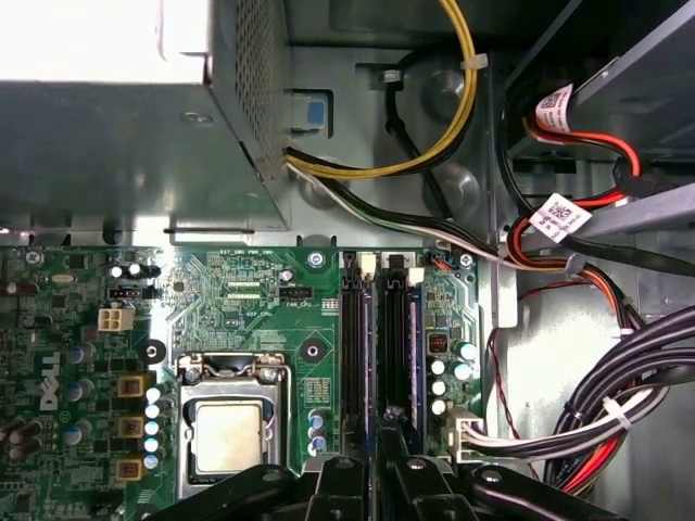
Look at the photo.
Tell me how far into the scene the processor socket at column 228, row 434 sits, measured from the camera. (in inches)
8 in
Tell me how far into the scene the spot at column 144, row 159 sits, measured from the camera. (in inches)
4 in
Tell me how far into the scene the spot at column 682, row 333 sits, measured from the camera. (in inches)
6 in
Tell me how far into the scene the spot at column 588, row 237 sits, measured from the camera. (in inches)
6 in
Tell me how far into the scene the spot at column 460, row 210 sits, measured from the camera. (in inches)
9 in
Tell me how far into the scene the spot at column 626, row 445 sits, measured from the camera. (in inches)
9 in
